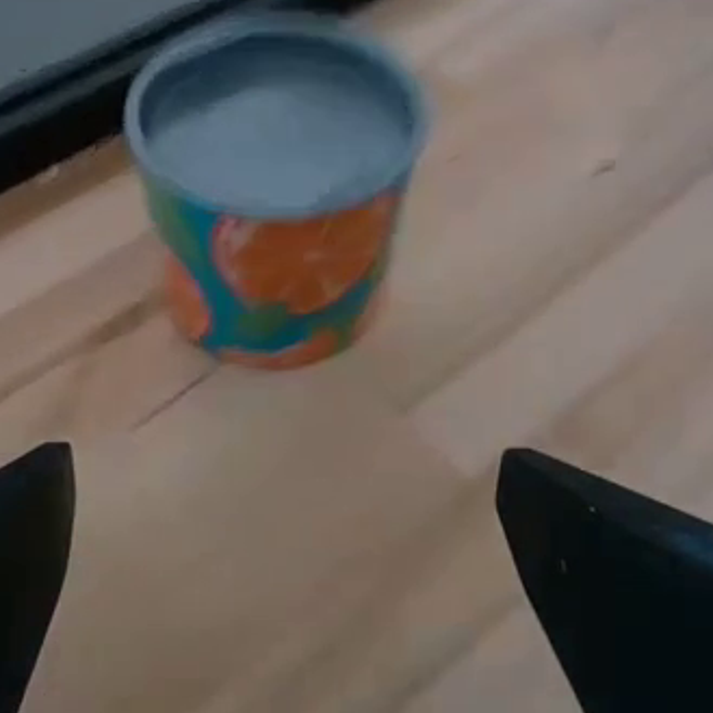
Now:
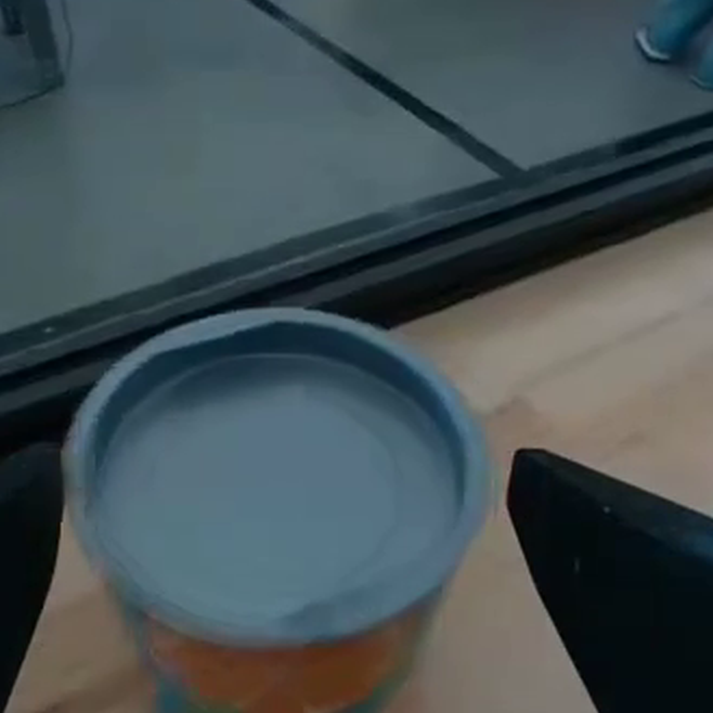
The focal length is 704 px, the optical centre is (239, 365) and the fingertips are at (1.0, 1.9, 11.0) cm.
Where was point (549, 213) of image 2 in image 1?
out of view
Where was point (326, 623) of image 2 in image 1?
[344, 197]
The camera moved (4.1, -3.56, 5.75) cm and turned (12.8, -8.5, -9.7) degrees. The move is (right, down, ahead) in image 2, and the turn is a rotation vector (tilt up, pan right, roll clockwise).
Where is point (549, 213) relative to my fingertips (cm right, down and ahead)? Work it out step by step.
In image 1: out of view, so can't triangulate
Depth ≈ 23.6 cm
Right of the camera = (x - centre x) × depth / focal length = (549 - 239) × 23.6 / 704 = 10.4 cm
Down from the camera = (y - centre y) × depth / focal length = (213 - 365) × 23.6 / 704 = -5.1 cm
From the fingertips = (right, down, depth) - fingertips = (10.4, -5.1, 23.6) - (1.0, 1.9, 11.0) = (9.4, -7.0, 12.6) cm
Between the fingers? no
